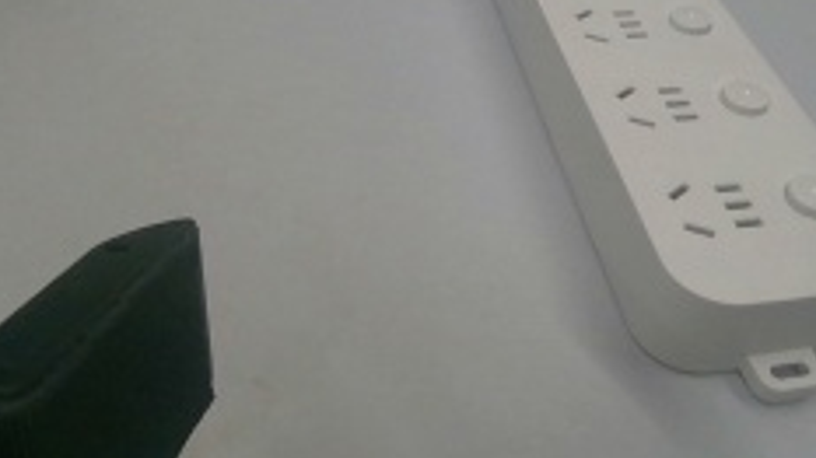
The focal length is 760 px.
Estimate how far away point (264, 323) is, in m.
0.200
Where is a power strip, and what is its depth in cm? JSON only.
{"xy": [723, 204], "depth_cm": 19.9}
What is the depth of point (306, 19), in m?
0.296
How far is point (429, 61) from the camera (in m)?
0.284
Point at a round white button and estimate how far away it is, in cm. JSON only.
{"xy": [810, 194], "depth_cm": 20.2}
